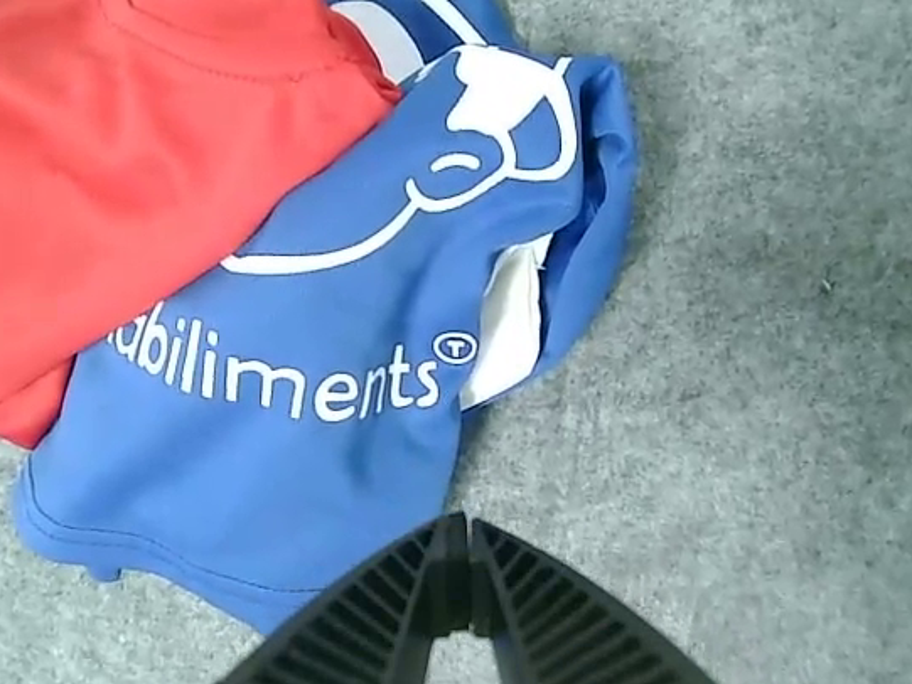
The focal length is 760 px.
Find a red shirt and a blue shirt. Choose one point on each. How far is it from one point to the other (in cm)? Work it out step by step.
Red shirt: at (147, 127), depth ≈ 19.0 cm
Blue shirt: at (252, 437), depth ≈ 20.2 cm
Offset in the image plane ≈ 8.0 cm
Depth offset = 20.2 − 19.0 = 1.2 cm
Total distance = √(offset in the image plane² + depth offset²) = √(8.0² + 1.2²) = 8.1 cm
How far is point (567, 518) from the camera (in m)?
0.259
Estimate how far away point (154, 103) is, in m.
0.188
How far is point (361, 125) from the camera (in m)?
0.182
